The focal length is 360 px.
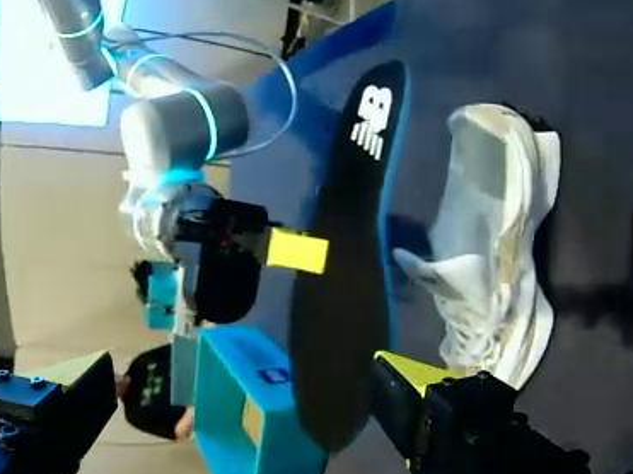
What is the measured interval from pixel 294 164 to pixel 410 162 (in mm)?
326

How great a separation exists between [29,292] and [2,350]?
3.617m

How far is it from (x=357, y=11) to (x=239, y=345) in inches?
72.77

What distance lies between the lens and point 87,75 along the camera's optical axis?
53.5 centimetres

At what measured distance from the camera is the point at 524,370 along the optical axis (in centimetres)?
28.3

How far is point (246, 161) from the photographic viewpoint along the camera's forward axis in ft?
3.169

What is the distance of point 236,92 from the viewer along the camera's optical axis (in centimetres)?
44.8

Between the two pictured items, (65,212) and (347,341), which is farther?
(65,212)

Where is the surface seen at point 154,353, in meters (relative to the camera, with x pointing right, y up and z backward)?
(-0.925, -0.705, -1.891)

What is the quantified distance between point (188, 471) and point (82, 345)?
50.42 inches

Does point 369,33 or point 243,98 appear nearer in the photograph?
point 243,98

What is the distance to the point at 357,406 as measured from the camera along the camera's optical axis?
0.636 ft

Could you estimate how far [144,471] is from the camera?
180.3 cm

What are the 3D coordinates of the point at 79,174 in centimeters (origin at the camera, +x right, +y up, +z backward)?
(-148.5, 39.3, -190.2)

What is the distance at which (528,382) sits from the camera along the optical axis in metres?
0.303

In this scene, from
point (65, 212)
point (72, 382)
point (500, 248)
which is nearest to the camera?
point (72, 382)

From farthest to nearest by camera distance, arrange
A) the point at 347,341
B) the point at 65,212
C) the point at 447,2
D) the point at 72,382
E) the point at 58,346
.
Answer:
the point at 58,346 > the point at 65,212 > the point at 447,2 > the point at 347,341 > the point at 72,382

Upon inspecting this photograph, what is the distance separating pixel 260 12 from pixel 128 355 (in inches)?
110.57

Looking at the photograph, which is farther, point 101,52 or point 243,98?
point 101,52

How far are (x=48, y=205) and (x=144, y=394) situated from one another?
1.362 metres

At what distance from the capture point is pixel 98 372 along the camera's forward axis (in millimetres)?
81

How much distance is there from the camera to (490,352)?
10.67 inches

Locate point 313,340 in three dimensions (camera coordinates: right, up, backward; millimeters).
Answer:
(-1, -69, -235)
